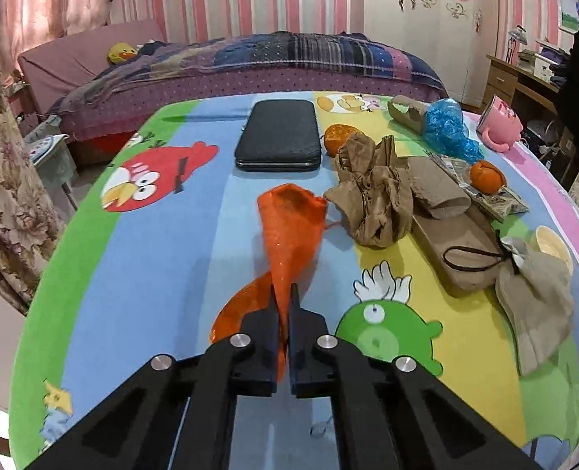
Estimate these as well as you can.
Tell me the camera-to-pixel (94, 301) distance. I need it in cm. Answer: About 13.0 cm.
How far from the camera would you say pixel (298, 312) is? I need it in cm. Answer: About 9.6 cm.
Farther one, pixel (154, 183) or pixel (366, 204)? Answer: Pixel (154, 183).
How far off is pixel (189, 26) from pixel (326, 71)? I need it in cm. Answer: About 243.3 cm.
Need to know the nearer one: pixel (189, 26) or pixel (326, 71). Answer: Pixel (326, 71).
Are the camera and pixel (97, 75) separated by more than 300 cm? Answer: No.
